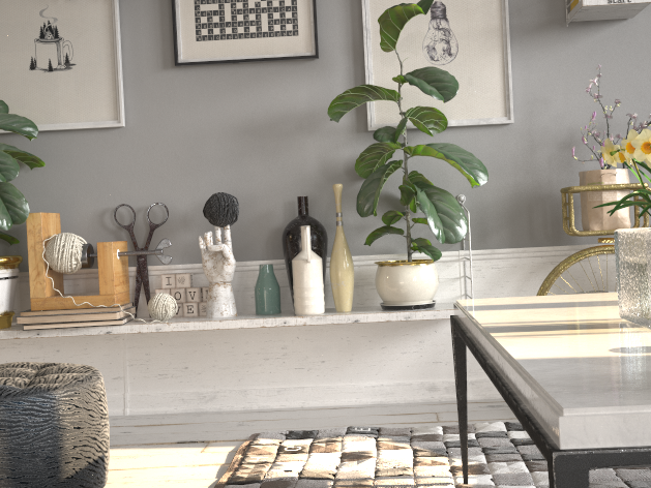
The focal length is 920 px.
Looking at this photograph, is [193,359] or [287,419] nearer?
[287,419]

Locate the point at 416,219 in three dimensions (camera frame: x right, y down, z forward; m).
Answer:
(0.34, -0.09, 3.44)

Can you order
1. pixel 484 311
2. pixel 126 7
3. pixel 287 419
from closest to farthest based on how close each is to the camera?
pixel 484 311 < pixel 287 419 < pixel 126 7

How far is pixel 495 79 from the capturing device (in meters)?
3.61

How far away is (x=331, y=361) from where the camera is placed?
369cm

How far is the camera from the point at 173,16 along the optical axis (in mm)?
3672

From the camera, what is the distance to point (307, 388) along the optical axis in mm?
3686

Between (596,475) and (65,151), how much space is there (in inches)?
95.4

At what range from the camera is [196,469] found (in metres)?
2.80

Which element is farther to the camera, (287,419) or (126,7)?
(126,7)

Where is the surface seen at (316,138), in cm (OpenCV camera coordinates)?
(-4, -43, 368)

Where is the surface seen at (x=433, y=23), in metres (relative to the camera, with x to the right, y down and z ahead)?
(0.43, -0.88, 3.62)

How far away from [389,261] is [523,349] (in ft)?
7.11

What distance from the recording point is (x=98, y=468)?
2.52m

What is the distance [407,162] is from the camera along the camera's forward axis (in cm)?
366

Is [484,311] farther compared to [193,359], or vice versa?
[193,359]

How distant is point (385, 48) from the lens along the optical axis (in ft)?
11.4

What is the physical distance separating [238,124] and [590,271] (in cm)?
153

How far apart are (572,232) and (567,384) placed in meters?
2.36

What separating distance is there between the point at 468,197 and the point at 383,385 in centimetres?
82

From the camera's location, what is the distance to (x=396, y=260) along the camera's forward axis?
3652 millimetres

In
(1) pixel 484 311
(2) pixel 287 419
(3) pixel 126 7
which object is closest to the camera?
(1) pixel 484 311

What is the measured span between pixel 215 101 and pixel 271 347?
1018mm
